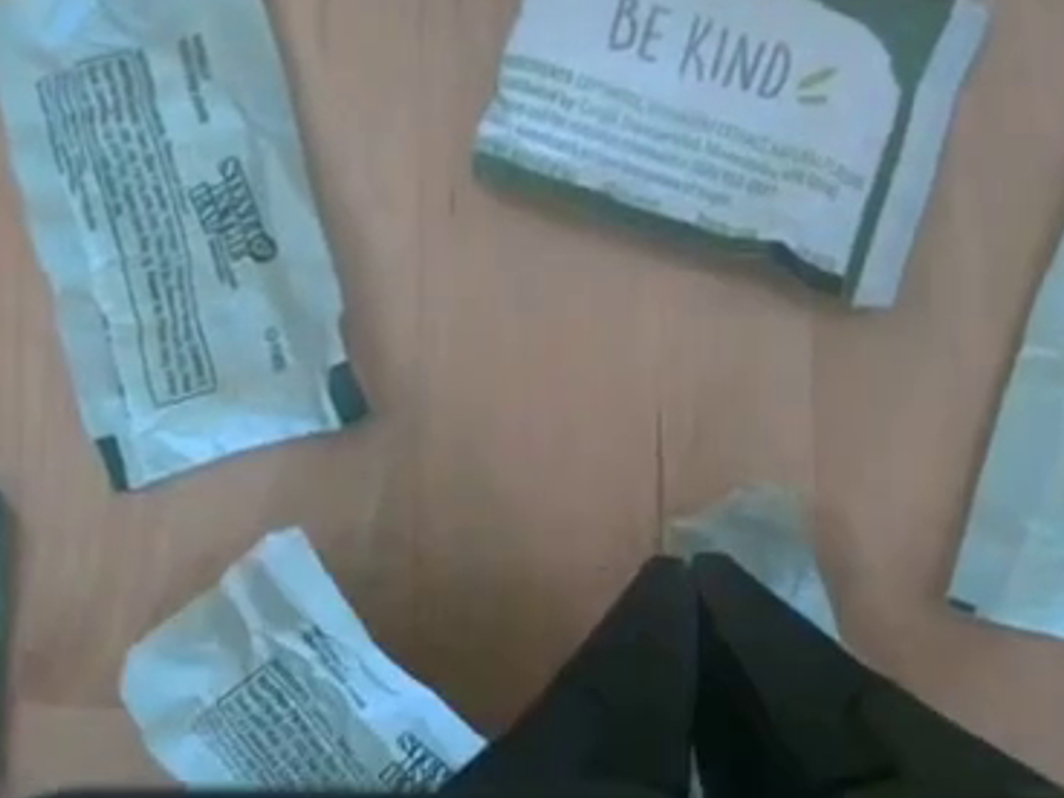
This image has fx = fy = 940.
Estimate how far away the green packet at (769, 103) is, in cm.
10.8
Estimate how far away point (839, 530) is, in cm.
11.0
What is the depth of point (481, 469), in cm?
11.0
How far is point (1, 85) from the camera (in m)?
0.110
